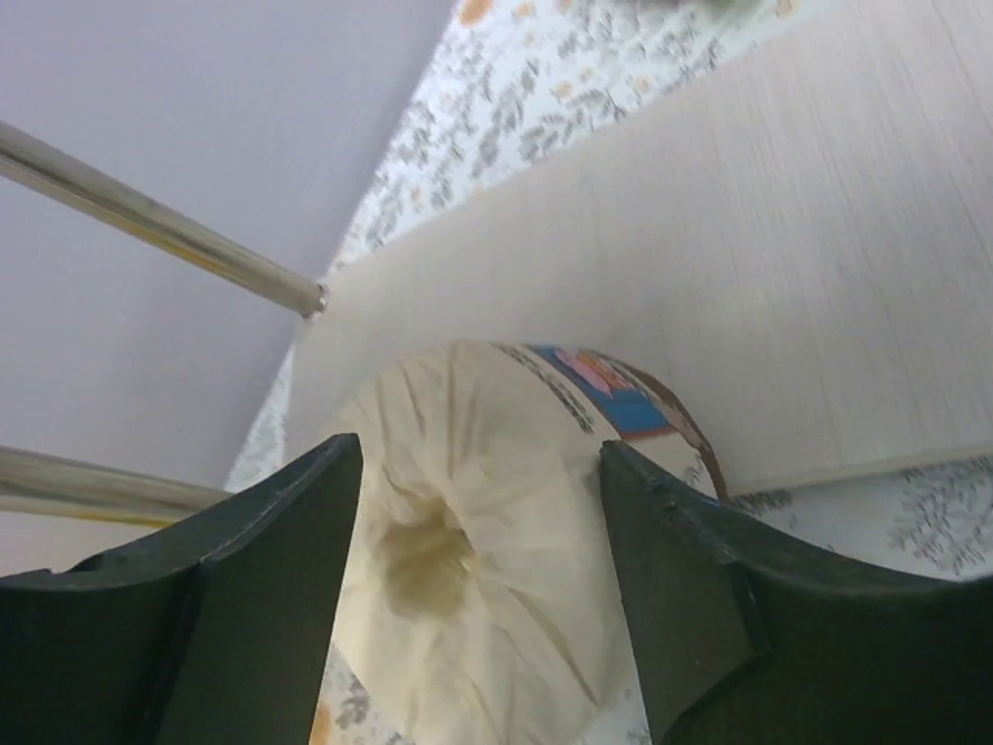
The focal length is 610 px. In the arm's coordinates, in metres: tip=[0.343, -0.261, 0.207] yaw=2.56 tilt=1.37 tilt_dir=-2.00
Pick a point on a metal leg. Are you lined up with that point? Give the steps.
Metal leg: pixel (157, 225)
Going straight down, the gripper lands at: (492, 457)
Gap right in the picture ≈ -0.222 m
Gap up in the picture ≈ 0.174 m
Picture right, in the arm's axes = (cos(yaw), sin(yaw)) = (cos(2.56), sin(2.56)) = (-0.836, 0.549)
Picture up, in the arm's axes = (-sin(yaw), cos(yaw)) = (-0.549, -0.836)
Move = gap right × picture right + gap up × picture up = -0.222 × (-0.836, 0.549) + 0.174 × (-0.549, -0.836) = (0.090, -0.267) m
New position = tip + move = (0.343, -0.261) + (0.090, -0.267) = (0.433, -0.528) m
Distance to move = √(0.090² + (-0.267)²) = 0.282 m
Lined up (within 0.02 m)? 0.282 ≥ 0.02, so no
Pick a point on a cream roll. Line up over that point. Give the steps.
Cream roll: pixel (483, 561)
Going straight down, the gripper lands at: (492, 457)
Gap right in the picture ≈ -0.004 m
Gap up in the picture ≈ -0.024 m
Picture right, in the arm's axes = (cos(yaw), sin(yaw)) = (cos(2.56), sin(2.56)) = (-0.836, 0.549)
Picture up, in the arm's axes = (-sin(yaw), cos(yaw)) = (-0.549, -0.836)
Move = gap right × picture right + gap up × picture up = -0.004 × (-0.836, 0.549) + (-0.024) × (-0.549, -0.836) = (0.017, 0.018) m
New position = tip + move = (0.343, -0.261) + (0.017, 0.018) = (0.360, -0.243) m
Distance to move = √(0.017² + 0.018²) = 0.025 m
Lined up before the move (within 0.02 m)? 0.025 ≥ 0.02, so no
